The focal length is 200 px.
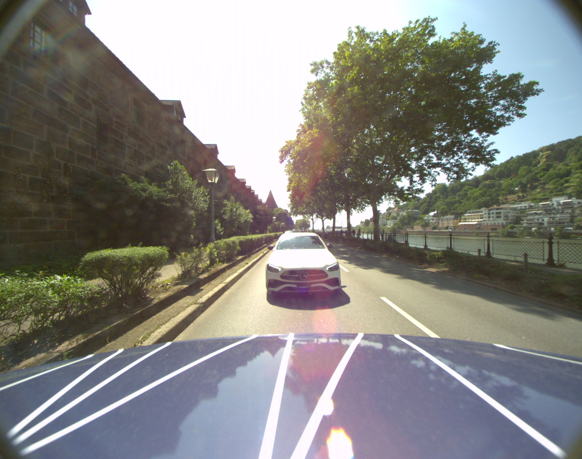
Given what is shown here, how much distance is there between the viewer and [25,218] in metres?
5.93

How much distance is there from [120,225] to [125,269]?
6530 millimetres

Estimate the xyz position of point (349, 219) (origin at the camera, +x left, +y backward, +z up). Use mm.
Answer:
(-8405, -29811, 1710)

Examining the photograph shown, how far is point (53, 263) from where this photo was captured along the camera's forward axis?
666 cm

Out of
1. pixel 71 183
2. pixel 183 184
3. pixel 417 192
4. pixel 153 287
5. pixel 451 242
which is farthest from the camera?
pixel 417 192

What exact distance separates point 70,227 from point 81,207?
79cm

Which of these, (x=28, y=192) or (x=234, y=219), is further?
(x=234, y=219)

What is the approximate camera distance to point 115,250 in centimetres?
903

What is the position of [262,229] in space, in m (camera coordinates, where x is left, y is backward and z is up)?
(5.74, -39.61, 0.49)

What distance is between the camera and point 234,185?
2787cm

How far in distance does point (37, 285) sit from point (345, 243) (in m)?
22.5

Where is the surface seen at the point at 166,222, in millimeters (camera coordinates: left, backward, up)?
(6141, -10030, 440)

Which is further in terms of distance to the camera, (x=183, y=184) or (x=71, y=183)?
(x=183, y=184)

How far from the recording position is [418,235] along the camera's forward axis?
54.1ft

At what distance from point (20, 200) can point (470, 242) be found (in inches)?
743

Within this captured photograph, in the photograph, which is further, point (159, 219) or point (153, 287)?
point (159, 219)

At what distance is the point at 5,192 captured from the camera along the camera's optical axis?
554 centimetres

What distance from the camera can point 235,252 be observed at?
8700 millimetres

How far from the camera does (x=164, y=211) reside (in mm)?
9629

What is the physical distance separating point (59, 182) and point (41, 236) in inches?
74.0

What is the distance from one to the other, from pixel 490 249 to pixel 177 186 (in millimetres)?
16442

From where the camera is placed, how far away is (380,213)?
2297 cm

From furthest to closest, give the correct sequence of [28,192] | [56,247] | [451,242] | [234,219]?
1. [234,219]
2. [451,242]
3. [56,247]
4. [28,192]
